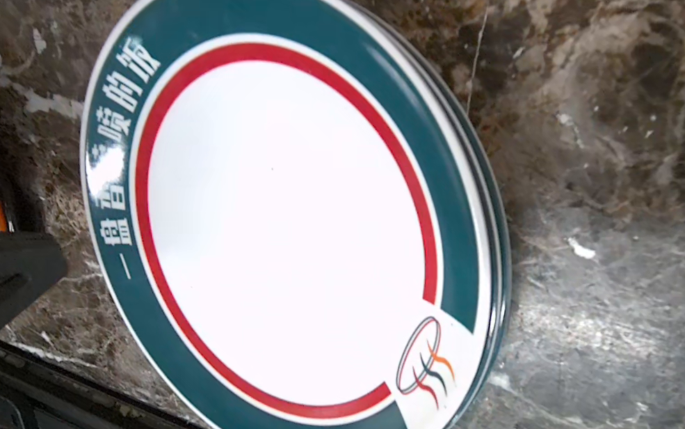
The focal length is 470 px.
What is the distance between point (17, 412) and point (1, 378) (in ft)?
0.106

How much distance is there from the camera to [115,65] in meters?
0.196

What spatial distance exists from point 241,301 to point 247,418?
53 mm

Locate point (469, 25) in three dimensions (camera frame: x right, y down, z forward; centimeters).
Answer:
(4.2, -5.6, 15.6)

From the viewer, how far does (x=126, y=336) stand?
0.955 ft

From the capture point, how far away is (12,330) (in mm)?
355

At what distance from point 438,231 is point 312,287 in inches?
2.56

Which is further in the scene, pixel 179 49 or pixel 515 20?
pixel 179 49

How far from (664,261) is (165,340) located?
0.683ft

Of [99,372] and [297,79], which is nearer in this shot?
[297,79]

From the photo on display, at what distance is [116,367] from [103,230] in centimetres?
12.1

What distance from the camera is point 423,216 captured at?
15.1 centimetres

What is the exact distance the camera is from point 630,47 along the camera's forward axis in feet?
0.439

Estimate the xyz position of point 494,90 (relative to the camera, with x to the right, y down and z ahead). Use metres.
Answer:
(0.051, -0.037, 0.156)

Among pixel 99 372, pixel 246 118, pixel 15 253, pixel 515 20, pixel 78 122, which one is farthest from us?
pixel 99 372

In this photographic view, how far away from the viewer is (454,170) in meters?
0.137

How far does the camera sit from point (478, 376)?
149mm

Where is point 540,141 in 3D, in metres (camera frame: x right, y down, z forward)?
(0.065, -0.022, 0.151)

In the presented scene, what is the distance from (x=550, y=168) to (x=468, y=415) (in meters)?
0.102

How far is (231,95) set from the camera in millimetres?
179

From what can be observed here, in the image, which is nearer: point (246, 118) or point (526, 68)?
point (526, 68)

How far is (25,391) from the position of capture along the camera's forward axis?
0.368 m

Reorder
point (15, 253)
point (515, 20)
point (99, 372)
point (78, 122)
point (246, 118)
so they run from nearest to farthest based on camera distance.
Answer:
point (515, 20)
point (246, 118)
point (15, 253)
point (78, 122)
point (99, 372)
